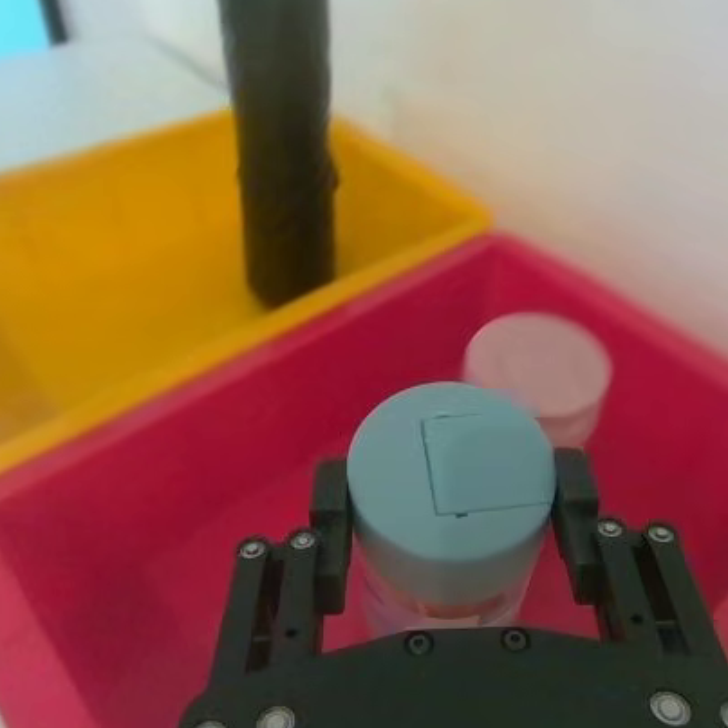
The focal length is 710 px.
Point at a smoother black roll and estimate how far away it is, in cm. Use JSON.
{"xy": [273, 0], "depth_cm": 25.9}
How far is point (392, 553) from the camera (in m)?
0.155
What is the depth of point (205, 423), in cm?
24.6
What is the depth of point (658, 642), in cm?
12.7
